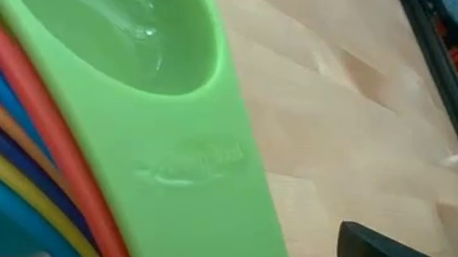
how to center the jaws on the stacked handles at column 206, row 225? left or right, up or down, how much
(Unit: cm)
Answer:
To line the gripper up with the stacked handles at column 206, row 225, it should move 0.8 centimeters left and 2.2 centimeters up.
